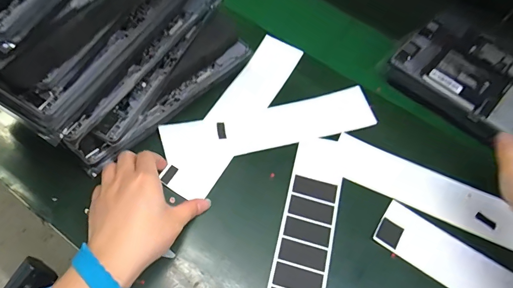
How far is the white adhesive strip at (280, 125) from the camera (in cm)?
44.9
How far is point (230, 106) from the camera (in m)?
0.450
